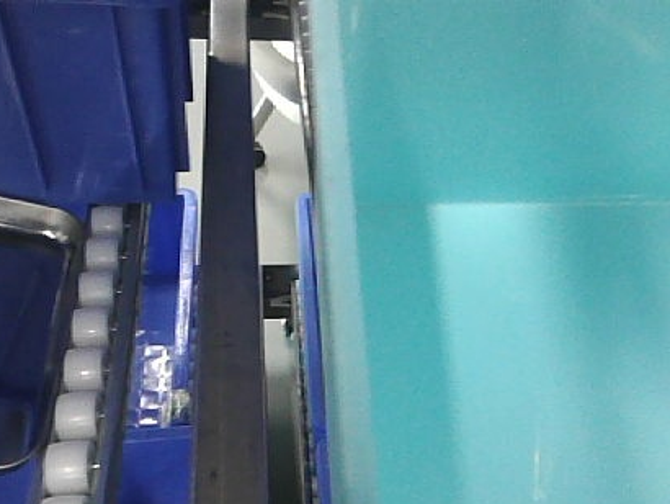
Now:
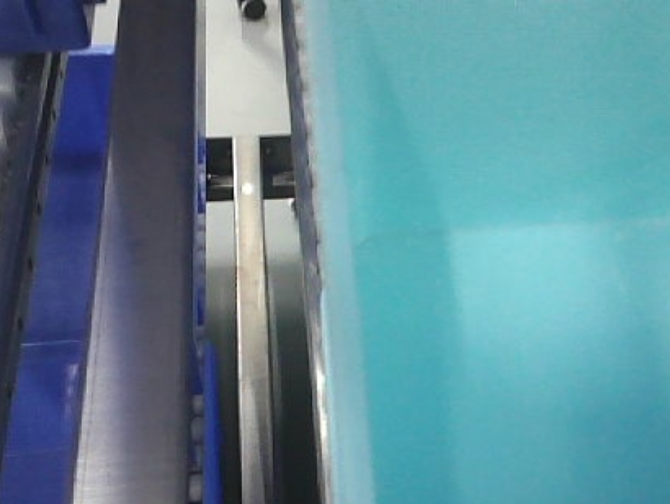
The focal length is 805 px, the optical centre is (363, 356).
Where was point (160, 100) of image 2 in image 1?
[236, 241]
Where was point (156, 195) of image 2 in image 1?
[237, 304]
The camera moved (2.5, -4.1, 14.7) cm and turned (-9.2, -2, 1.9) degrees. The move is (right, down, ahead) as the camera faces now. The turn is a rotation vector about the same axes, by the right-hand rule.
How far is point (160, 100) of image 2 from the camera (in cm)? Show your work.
Match in image 1: (236, 241)
Lens distortion: small
Corrected for the turn = (236, 241) rotated by (9.2, 2, -1.9) degrees = (255, 110)
Disparity in x = 255 - 160 = 95 px
Pixels from centre = 255 - 363 = -108 px
Depth = (focal length * move right - pixels from centre * move ahead) / disparity = (805 * 2.5 - (-108) * 14.7) / 95 = (2012.5 - (-1587.6)) / 95 = 3600.1 / 95 = 37.9 cm
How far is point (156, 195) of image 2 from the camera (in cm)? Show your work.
Match in image 1: (237, 304)
Lens distortion: small
Corrected for the turn = (237, 304) rotated by (9.2, 2, -1.9) degrees = (259, 176)
Disparity in x = 259 - 156 = 103 px
Pixels from centre = 259 - 363 = -104 px
Depth = (focal length * move right - pixels from centre * move ahead) / disparity = (805 * 2.5 - (-104) * 14.7) / 103 = (2012.5 - (-1528.8)) / 103 = 3541.3 / 103 = 34.4 cm
